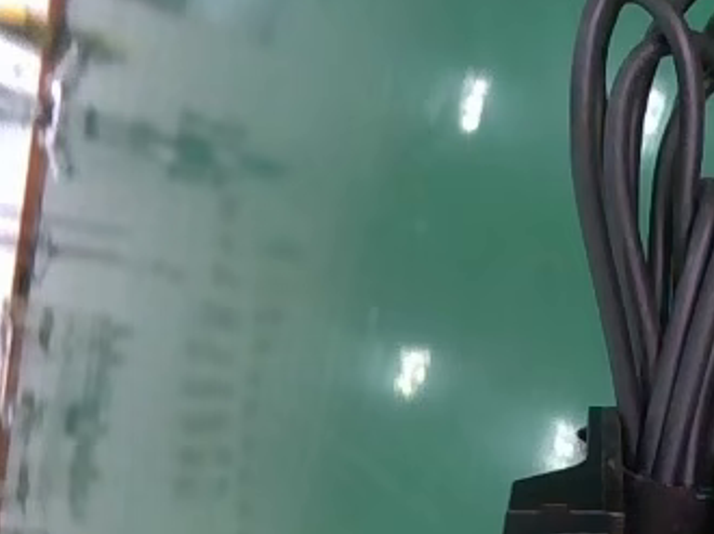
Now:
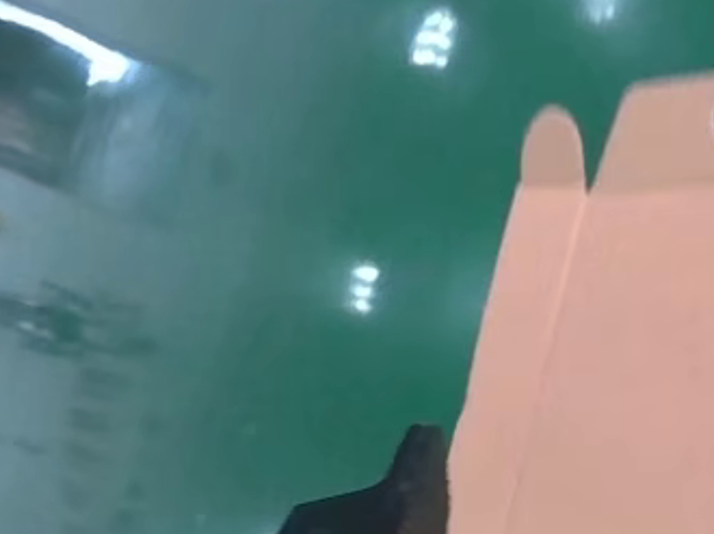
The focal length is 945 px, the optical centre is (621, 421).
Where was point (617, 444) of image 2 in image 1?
out of view
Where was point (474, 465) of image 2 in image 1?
out of view
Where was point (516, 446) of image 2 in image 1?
out of view
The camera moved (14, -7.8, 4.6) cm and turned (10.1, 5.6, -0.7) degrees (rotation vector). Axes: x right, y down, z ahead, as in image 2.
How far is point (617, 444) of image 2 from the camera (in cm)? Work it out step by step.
Same point in image 1: out of view, so can't triangulate
Depth ~ 39.2 cm
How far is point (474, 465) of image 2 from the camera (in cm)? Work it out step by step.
Same point in image 1: out of view, so can't triangulate
Depth ~ 44.9 cm
